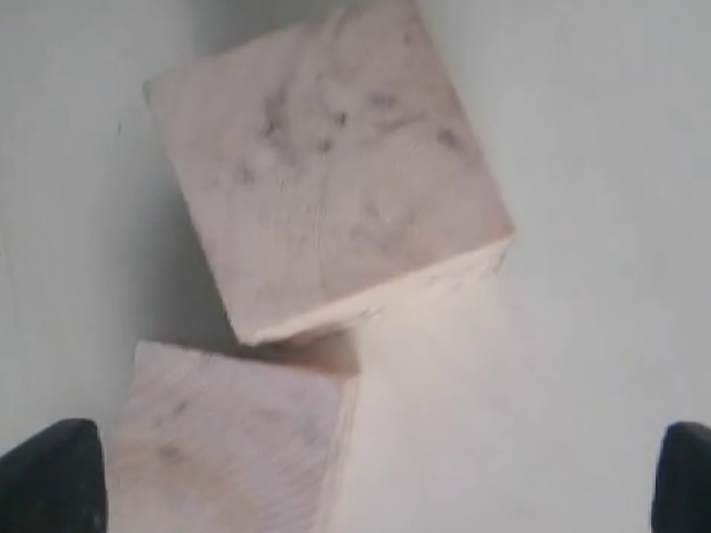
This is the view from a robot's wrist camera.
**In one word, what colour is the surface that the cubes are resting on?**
White

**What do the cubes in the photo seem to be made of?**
The cubes seem to be made of wood.

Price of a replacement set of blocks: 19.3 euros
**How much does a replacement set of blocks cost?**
A replacement set of blocks costs 19.3 euros.

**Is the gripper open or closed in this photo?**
The gripper is open.

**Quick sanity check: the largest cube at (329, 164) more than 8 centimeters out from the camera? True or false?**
true

